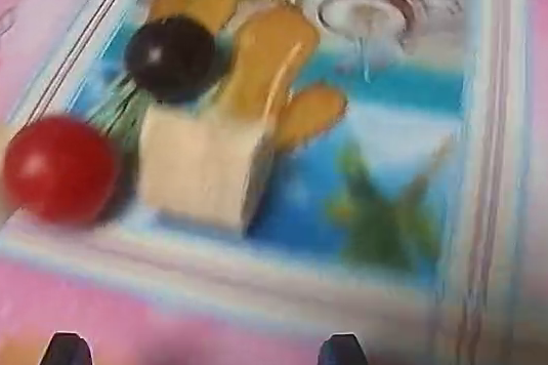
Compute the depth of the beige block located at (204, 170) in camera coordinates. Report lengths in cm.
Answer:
Roughly 15.1 centimeters.
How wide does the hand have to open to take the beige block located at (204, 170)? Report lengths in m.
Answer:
Probably around 0.031 meters.
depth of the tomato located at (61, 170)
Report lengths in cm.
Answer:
15.9 centimeters from the camera.
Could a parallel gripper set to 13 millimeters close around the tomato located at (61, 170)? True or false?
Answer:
false
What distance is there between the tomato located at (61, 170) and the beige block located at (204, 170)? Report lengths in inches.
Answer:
Approximately 1.5 inches.
